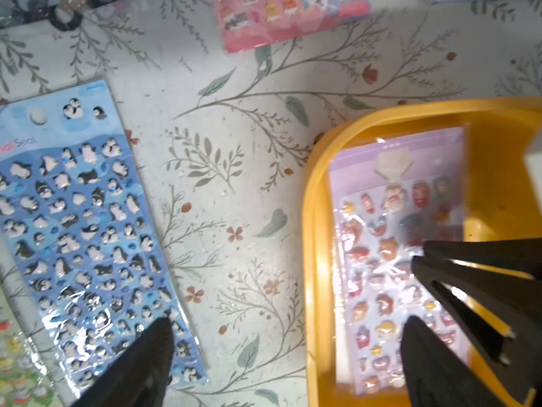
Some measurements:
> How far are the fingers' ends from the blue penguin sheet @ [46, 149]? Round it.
About 19 cm.
